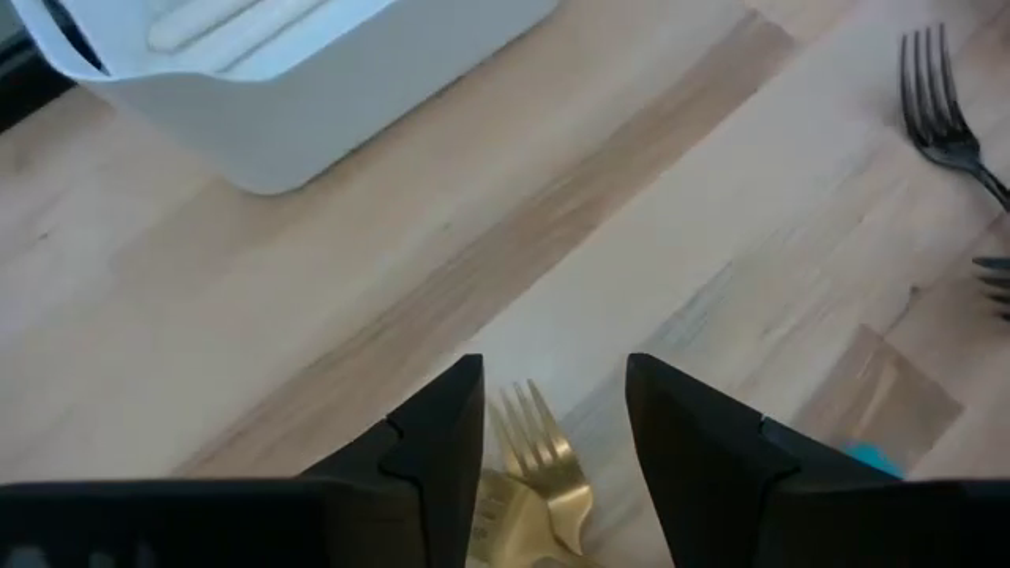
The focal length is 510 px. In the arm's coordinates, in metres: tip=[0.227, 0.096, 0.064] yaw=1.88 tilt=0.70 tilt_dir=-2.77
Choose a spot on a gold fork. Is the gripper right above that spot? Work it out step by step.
Gold fork: pixel (542, 463)
Where the gripper would land: (551, 416)
Gap right in the picture ≈ -0.004 m
Gap up in the picture ≈ -0.016 m
Picture right, in the arm's axes = (cos(yaw), sin(yaw)) = (cos(1.88), sin(1.88)) = (-0.304, 0.953)
Picture up, in the arm's axes = (-sin(yaw), cos(yaw)) = (-0.953, -0.304)
Move = gap right × picture right + gap up × picture up = -0.004 × (-0.304, 0.953) + (-0.016) × (-0.953, -0.304) = (0.016, 0.001) m
Goal = tip + move = (0.227, 0.096) + (0.016, 0.001) = (0.243, 0.097) m
Length of the move = √(0.016² + 0.001²) = 0.016 m
Lined up (within 0.02 m)? 0.016 < 0.02, so yes
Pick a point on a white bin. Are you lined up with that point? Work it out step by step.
White bin: pixel (275, 125)
Where the gripper would land: (551, 416)
Gap right in the picture ≈ -0.095 m
Gap up in the picture ≈ 0.096 m
Picture right, in the arm's axes = (cos(yaw), sin(yaw)) = (cos(1.88), sin(1.88)) = (-0.304, 0.953)
Picture up, in the arm's axes = (-sin(yaw), cos(yaw)) = (-0.953, -0.304)
Move = gap right × picture right + gap up × picture up = -0.095 × (-0.304, 0.953) + 0.096 × (-0.953, -0.304) = (-0.063, -0.120) m
Goal = tip + move = (0.227, 0.096) + (-0.063, -0.120) = (0.164, -0.024) m
Length of the move = √((-0.063)² + (-0.120)²) = 0.136 m
Lined up (within 0.02 m)? 0.136 ≥ 0.02, so no
